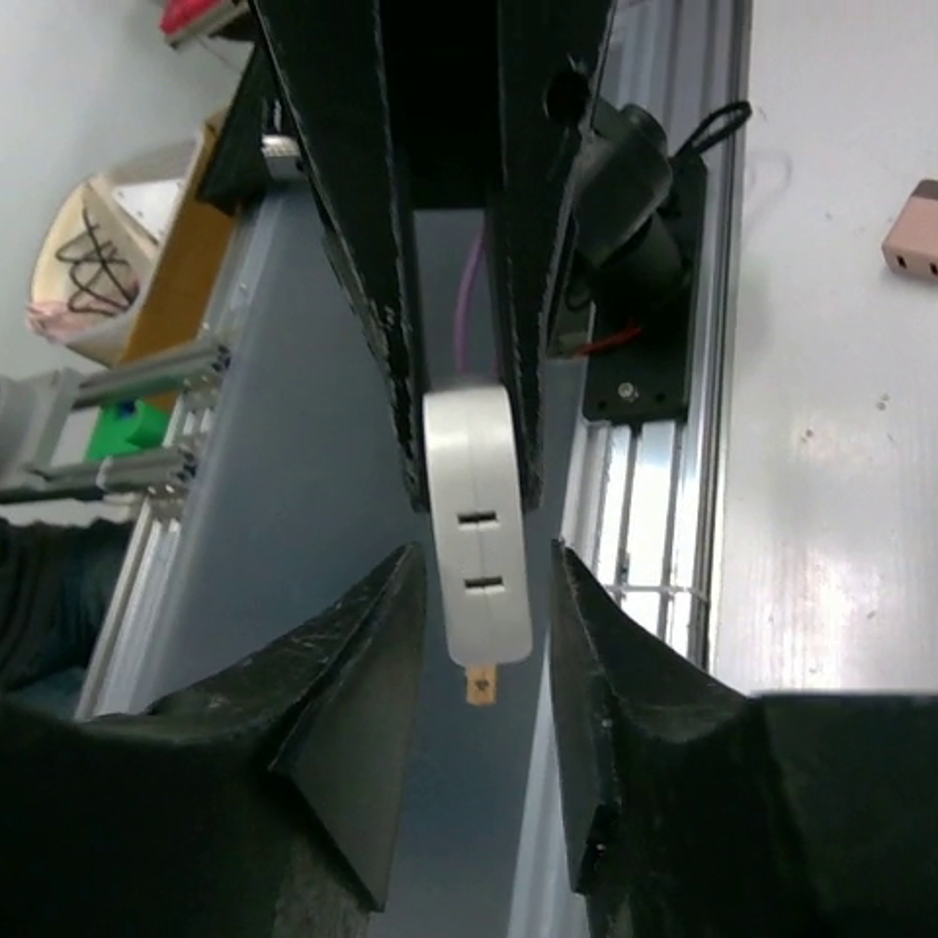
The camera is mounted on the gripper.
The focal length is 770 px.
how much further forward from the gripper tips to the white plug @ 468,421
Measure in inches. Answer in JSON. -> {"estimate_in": 0.7}
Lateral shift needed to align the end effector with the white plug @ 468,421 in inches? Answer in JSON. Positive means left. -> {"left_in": 0.1}
